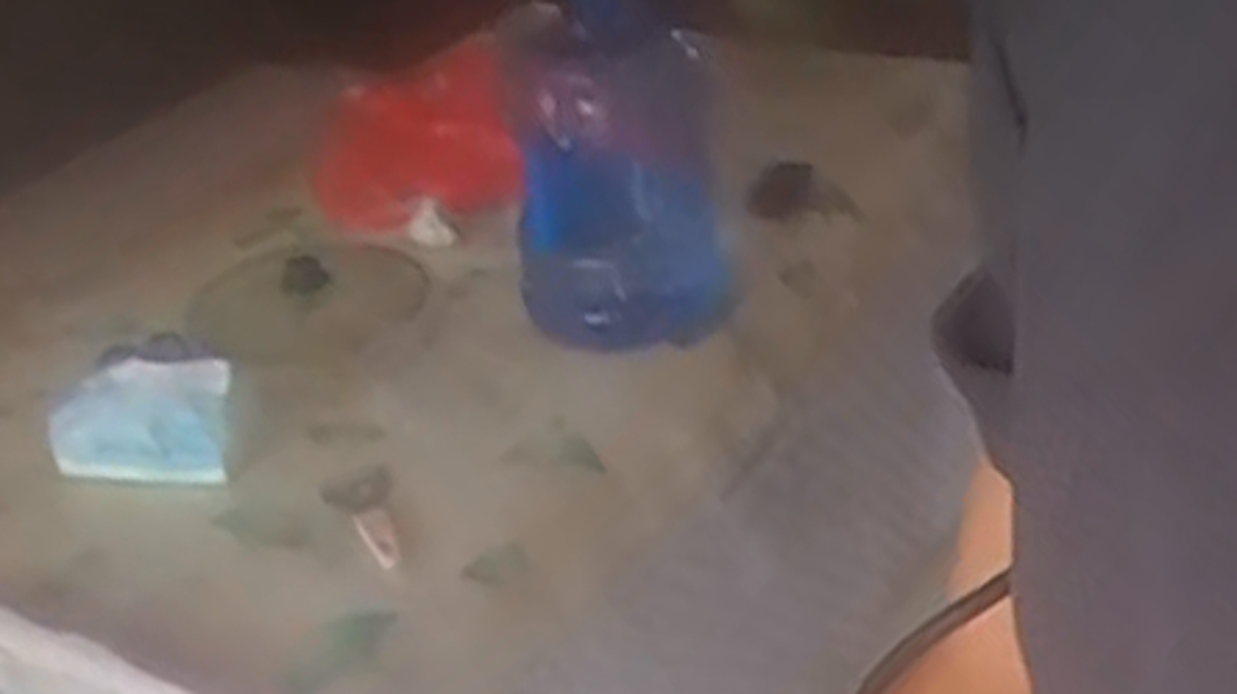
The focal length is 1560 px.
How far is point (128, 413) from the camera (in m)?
1.375
